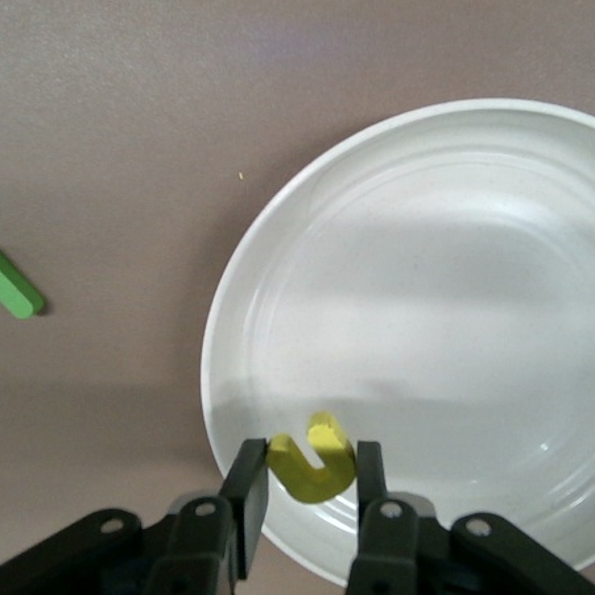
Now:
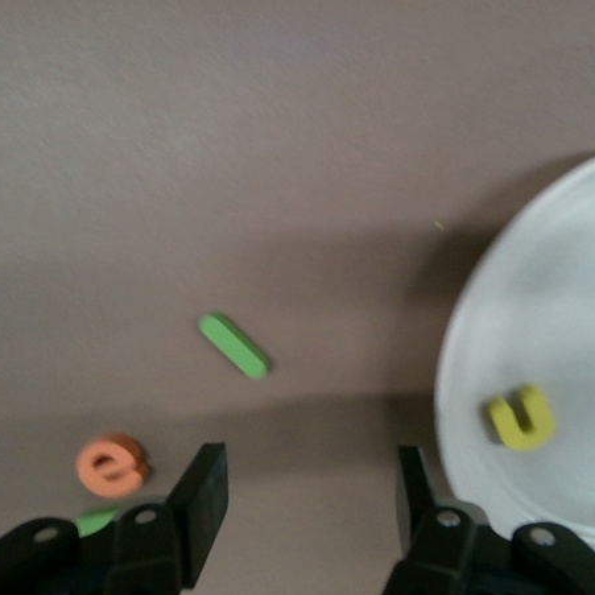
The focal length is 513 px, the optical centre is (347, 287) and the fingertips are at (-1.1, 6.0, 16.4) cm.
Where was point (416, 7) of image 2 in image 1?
out of view
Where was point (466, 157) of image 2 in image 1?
[273, 102]
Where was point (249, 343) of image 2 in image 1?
[19, 280]
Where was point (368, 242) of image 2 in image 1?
[162, 183]
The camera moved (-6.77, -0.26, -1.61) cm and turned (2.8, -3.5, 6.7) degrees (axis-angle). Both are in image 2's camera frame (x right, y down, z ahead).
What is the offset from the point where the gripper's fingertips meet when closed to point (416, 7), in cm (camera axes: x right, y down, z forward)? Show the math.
In image 1: out of view, so can't triangulate
Estimated depth ≈ 19.0 cm
Right of the camera = (x - centre x) × depth / focal length = (416 - 347) × 19.0 / 513 = 2.6 cm
Down from the camera = (y - centre y) × depth / focal length = (7 - 287) × 19.0 / 513 = -10.4 cm
From the fingertips = (right, down, depth) - fingertips = (2.6, -10.4, 19.0) - (-1.1, 6.0, 16.4) = (3.7, -16.4, 2.6) cm
Between the fingers? no
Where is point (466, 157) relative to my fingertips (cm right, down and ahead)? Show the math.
In image 1: (273, 102)
Lens distortion: small
Corrected for the turn = (273, 102) rotated by (-2.8, 3.5, -6.7) degrees = (287, 139)
Parallax in x = 287 - 466 = -179 px
Pixels from centre = 287 - 347 = -60 px
Depth = (focal length × move right - pixels from centre × move ahead) / parallax = (513 × (-6.77) - (-60) × (-1.61)) / (-179) = (-3473.01 - 96.6) / (-179) = -3569.61 / (-179) = 19.9 cm
Right of the camera = (x - centre x) × depth / focal length = (466 - 347) × 19.9 / 513 = 4.6 cm
Down from the camera = (y - centre y) × depth / focal length = (157 - 287) × 19.9 / 513 = -5.0 cm
From the fingertips = (right, down, depth) - fingertips = (4.6, -5.0, 19.9) - (-1.1, 6.0, 16.4) = (5.7, -11.0, 3.5) cm
Between the fingers? no
